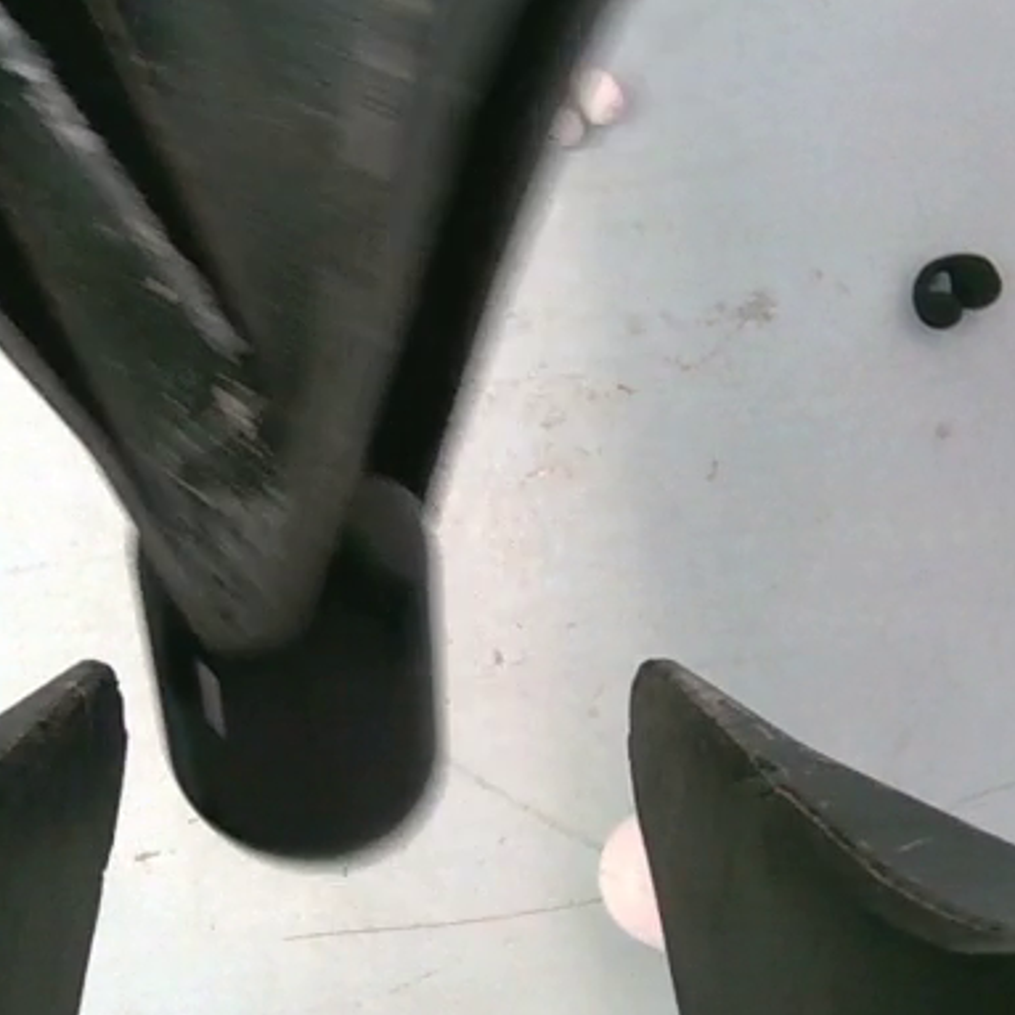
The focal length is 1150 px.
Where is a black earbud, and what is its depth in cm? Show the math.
Position in the image: (958, 284)
Edges: (914, 310), (992, 265)
Span in the image = sqrt((992 - 914)^2 + (310 - 265)^2) = 90 px
True span: about 2.8 cm
Depth = focal length * true span / span in the image = 1150 * 2.8 / 90 = 35.8 cm
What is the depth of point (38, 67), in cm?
9.8
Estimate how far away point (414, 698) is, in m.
0.149
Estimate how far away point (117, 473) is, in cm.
12.9
